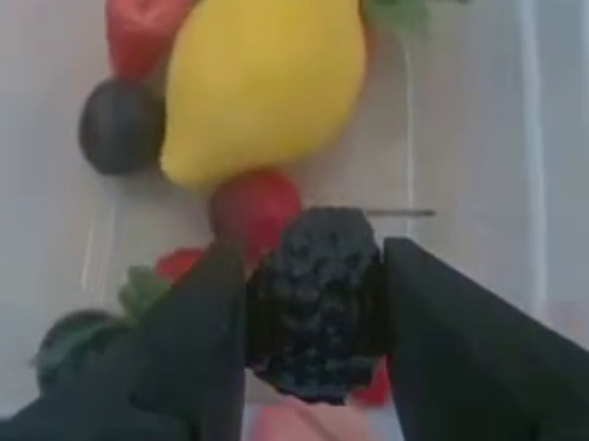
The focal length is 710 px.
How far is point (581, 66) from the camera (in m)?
0.167
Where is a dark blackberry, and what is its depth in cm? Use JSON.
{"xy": [315, 298], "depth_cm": 9.1}
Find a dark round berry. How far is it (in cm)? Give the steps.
Pixel: (118, 123)
Endpoints: (122, 79), (122, 175)
Size in pixels = 175 - 79 = 96 px
Actual size: about 2.3 cm
Distance = focal length * actual size / size in pixels = 710 * 2.3 / 96 = 17.0 cm
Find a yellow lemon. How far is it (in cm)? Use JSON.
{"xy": [265, 77], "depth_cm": 13.9}
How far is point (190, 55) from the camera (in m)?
0.150
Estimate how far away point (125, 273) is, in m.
0.161
